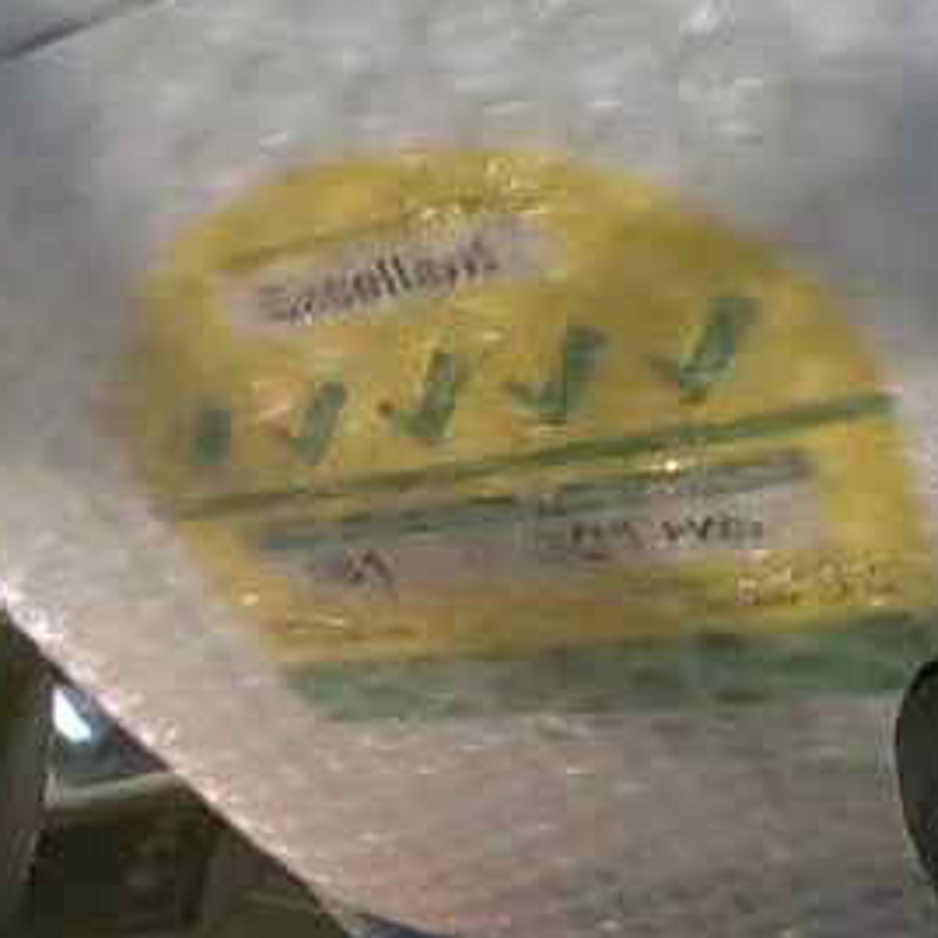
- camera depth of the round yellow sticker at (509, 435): 13.9 cm.
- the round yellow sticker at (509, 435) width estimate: 7.7 cm.
